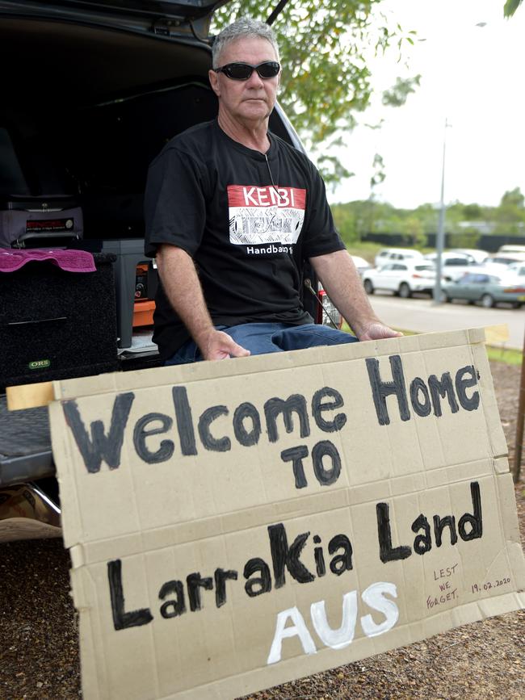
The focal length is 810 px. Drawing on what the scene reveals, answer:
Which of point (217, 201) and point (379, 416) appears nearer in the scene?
point (379, 416)

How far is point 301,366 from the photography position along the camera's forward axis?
2156mm

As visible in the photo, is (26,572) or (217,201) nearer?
(217,201)

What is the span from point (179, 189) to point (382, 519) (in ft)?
4.10

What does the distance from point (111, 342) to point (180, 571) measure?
146 cm

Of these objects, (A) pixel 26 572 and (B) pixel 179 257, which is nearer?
(B) pixel 179 257

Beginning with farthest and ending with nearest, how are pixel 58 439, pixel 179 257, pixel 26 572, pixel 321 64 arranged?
pixel 321 64
pixel 26 572
pixel 179 257
pixel 58 439

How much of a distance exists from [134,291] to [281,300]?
90 centimetres

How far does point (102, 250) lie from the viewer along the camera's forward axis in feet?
11.6

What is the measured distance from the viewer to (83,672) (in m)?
1.77

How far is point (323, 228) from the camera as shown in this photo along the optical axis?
3088 mm

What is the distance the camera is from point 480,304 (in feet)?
86.6

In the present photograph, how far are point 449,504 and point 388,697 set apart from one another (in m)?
0.67

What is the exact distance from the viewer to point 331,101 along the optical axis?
771 cm

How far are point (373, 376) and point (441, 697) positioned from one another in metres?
1.03

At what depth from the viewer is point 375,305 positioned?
83.3ft

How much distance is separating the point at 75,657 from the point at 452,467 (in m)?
1.41

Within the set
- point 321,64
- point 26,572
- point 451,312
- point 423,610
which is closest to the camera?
point 423,610

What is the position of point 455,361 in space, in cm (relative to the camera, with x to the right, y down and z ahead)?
(58, 3, 242)

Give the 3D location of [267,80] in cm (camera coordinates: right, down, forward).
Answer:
(2, -94, 283)

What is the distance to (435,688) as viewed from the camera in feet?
8.24

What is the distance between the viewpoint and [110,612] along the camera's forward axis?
1.81 meters

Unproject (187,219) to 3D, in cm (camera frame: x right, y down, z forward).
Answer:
(-24, -43, 265)
